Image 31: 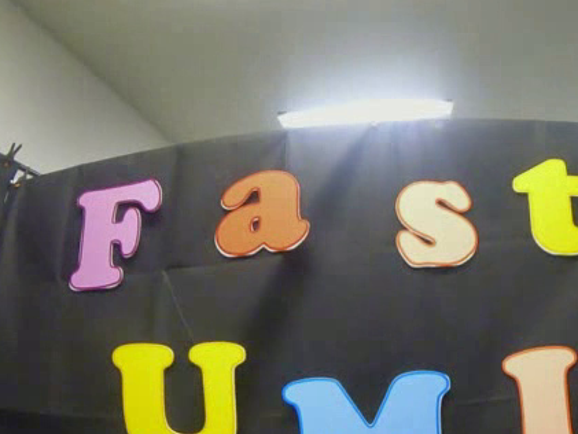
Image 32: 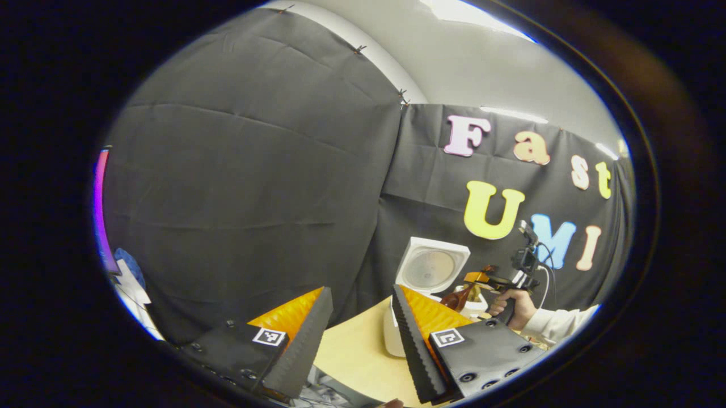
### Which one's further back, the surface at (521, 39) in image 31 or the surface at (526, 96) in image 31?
surface at (526, 96) in image 31

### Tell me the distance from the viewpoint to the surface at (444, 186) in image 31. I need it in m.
1.03

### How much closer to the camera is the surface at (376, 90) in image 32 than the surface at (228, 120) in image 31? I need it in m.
2.39

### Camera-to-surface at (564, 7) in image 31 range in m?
1.91

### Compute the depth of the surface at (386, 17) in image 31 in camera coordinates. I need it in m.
2.29

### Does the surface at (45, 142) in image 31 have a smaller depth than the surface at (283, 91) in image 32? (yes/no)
No

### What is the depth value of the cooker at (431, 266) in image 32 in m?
0.65

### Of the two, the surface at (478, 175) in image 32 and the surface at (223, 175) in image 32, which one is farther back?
surface at (478, 175) in image 32

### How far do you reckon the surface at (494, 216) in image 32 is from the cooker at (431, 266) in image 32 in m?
0.56

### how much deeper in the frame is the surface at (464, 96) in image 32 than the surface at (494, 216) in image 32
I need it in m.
1.35

